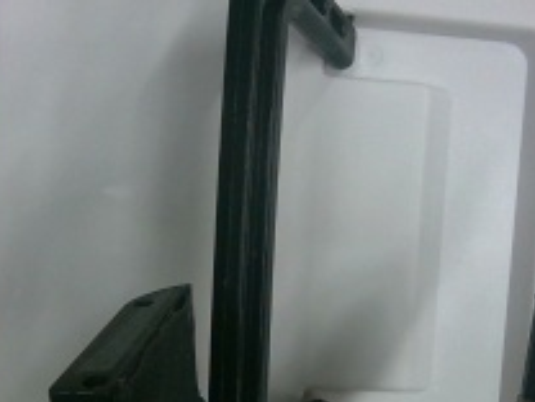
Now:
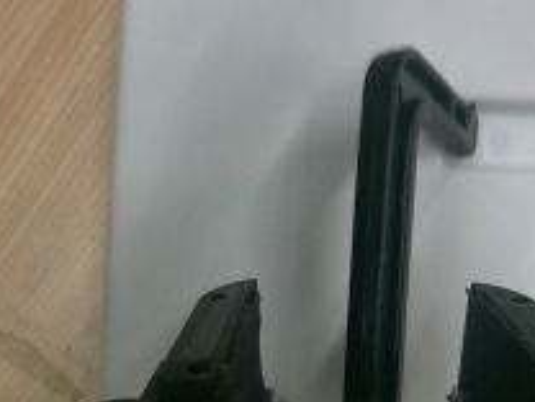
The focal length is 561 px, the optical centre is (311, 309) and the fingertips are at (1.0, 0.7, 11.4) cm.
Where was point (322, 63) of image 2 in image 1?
out of view
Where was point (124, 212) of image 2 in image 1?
out of view
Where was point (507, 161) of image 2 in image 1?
[383, 74]
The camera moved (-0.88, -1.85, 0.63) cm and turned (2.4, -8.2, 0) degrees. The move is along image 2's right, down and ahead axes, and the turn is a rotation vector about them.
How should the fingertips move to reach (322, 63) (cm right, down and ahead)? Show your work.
Match in image 1: out of view, so can't triangulate
Estimated depth ≈ 15.2 cm
Right of the camera = (x - centre x) * depth / focal length = (322 - 311) * 15.2 / 561 = 0.3 cm
Down from the camera = (y - centre y) * depth / focal length = (63 - 309) * 15.2 / 561 = -6.7 cm
Offset = (right, down, depth) - fingertips = (0.3, -6.7, 15.2) - (1.0, 0.7, 11.4) = (-0.7, -7.4, 3.8) cm
Between the fingers? no
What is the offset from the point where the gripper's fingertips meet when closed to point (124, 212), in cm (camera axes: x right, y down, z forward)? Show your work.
Match in image 1: out of view, so can't triangulate
Estimated depth ≈ 16.4 cm
Right of the camera = (x - centre x) * depth / focal length = (124 - 311) * 16.4 / 561 = -5.5 cm
Down from the camera = (y - centre y) * depth / focal length = (212 - 309) * 16.4 / 561 = -2.8 cm
Offset = (right, down, depth) - fingertips = (-5.5, -2.8, 16.4) - (1.0, 0.7, 11.4) = (-6.5, -3.5, 5.0) cm
Between the fingers? no
